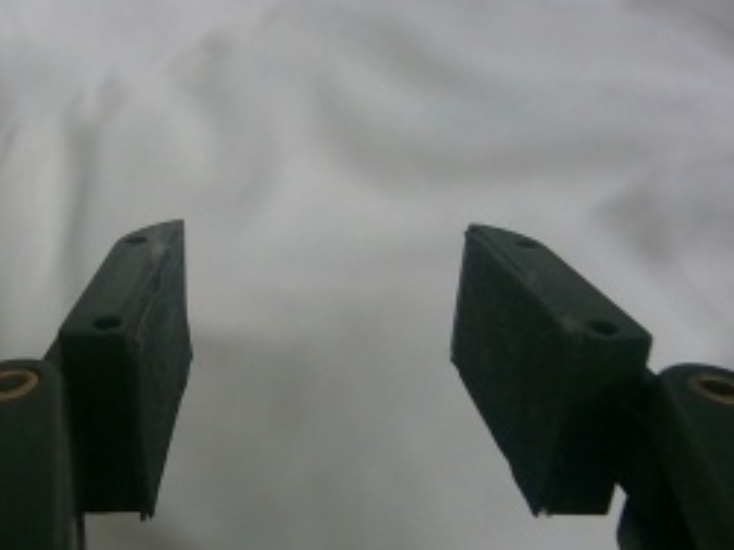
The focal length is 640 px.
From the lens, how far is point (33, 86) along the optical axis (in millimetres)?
238

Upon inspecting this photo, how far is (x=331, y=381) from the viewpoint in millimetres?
194

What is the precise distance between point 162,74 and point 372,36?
0.302ft

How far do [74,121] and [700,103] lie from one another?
252mm

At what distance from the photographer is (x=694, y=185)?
25.4cm

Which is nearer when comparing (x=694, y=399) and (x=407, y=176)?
(x=694, y=399)

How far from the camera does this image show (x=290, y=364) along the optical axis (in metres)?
0.20

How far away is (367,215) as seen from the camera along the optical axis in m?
0.22

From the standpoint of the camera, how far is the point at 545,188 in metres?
0.24

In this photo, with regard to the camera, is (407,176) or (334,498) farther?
(407,176)

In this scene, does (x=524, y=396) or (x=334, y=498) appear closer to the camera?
(x=524, y=396)

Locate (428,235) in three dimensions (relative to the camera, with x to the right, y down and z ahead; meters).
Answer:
(0.020, -0.014, 0.222)

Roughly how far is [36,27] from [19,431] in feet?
0.85

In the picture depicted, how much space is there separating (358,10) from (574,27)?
9.6cm

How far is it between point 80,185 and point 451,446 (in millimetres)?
153

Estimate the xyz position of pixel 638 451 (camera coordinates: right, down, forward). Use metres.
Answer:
(0.030, 0.020, 0.079)

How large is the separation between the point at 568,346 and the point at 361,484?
11.7 centimetres

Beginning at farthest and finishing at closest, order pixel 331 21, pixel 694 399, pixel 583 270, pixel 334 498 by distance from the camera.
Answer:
pixel 331 21, pixel 583 270, pixel 334 498, pixel 694 399

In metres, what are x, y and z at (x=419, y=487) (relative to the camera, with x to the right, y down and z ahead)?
(0.014, 0.059, 0.184)

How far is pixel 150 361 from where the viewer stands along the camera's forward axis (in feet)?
0.26

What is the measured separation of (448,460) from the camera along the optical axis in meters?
0.19

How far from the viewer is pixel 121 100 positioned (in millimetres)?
239

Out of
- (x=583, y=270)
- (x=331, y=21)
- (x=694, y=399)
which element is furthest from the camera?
(x=331, y=21)
